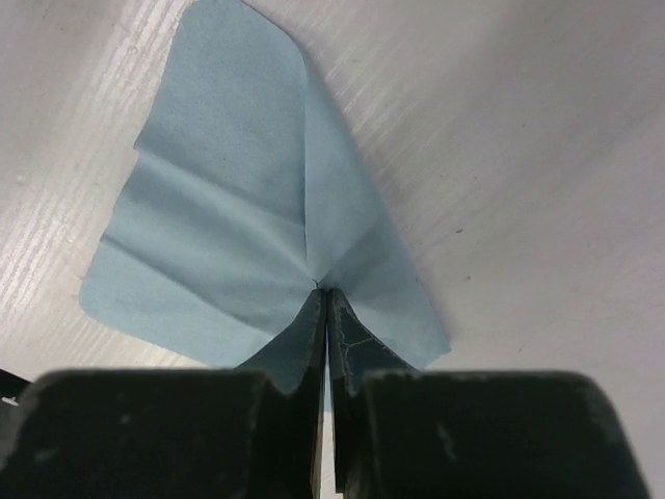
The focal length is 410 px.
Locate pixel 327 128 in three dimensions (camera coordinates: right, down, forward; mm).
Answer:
(-1, -36, 120)

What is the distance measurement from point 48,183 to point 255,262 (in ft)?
0.232

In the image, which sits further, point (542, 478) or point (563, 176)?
point (563, 176)

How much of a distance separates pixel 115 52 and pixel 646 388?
244 millimetres

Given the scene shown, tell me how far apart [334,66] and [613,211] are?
0.105m

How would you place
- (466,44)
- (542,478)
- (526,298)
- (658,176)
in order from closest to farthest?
1. (542,478)
2. (466,44)
3. (658,176)
4. (526,298)

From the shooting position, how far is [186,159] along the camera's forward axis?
4.94 inches

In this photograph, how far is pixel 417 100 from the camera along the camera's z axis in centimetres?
11.7

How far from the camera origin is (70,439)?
0.031 meters

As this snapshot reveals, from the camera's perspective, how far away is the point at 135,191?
0.131m

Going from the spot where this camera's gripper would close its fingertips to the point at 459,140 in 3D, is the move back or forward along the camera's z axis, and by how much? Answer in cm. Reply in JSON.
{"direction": "back", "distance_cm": 2.6}

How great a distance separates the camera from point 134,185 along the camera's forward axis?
0.427 feet

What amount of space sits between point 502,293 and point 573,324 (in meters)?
0.036

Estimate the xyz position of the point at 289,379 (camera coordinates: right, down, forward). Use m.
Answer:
(-0.008, 0.023, 0.071)

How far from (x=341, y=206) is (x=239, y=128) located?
0.040 metres

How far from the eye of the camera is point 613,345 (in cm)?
16.8

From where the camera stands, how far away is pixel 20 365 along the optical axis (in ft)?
0.565

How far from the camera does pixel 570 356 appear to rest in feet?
0.561

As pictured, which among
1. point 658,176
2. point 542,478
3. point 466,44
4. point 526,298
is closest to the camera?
point 542,478

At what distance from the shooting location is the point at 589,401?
0.033 metres

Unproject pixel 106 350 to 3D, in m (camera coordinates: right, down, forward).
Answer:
(-0.094, 0.042, 0.168)

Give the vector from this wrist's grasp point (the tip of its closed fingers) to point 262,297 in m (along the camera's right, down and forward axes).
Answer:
(-0.025, 0.001, 0.004)

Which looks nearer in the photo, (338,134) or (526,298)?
(338,134)

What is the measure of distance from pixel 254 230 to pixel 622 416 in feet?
0.639

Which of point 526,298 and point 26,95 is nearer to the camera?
point 26,95

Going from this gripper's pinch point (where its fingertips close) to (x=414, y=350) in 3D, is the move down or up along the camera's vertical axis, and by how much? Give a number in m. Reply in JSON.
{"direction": "down", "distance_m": 0.024}

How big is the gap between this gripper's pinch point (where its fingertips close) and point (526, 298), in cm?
7.6
